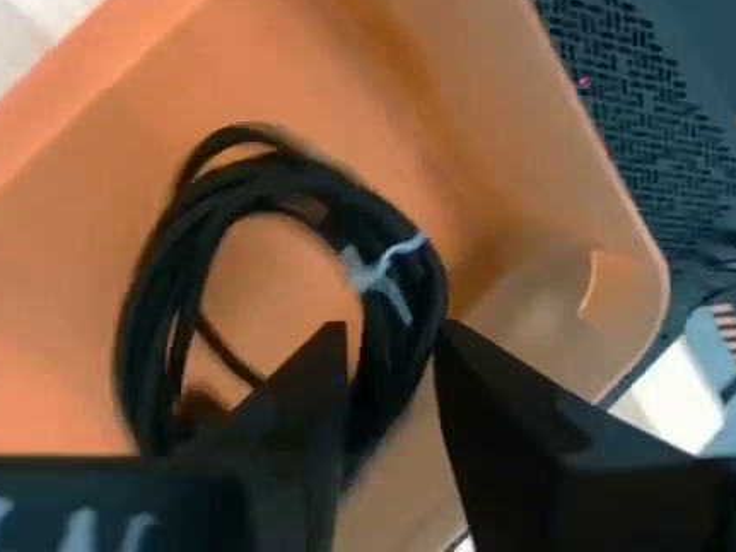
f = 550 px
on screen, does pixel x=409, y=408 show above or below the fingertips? below
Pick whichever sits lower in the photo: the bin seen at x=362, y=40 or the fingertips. the fingertips
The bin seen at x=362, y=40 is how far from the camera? 14.0 cm
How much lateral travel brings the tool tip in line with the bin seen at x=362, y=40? 0.3 cm to the left
